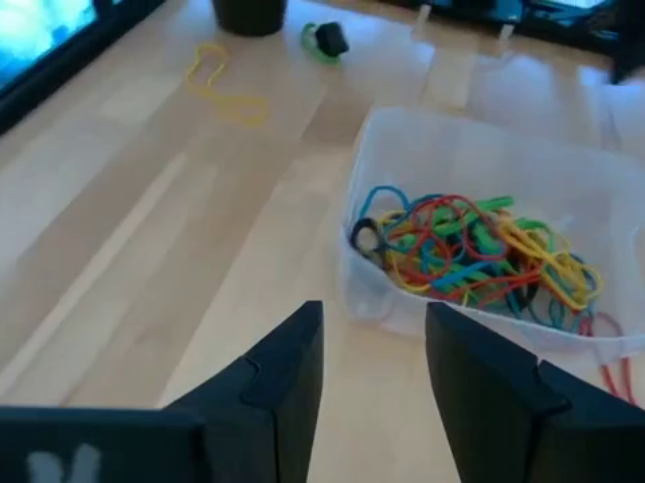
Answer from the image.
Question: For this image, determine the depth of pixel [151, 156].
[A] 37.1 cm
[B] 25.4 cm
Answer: A

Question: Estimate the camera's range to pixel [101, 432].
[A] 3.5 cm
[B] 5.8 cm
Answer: A

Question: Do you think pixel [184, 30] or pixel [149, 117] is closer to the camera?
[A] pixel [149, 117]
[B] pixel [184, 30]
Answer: A

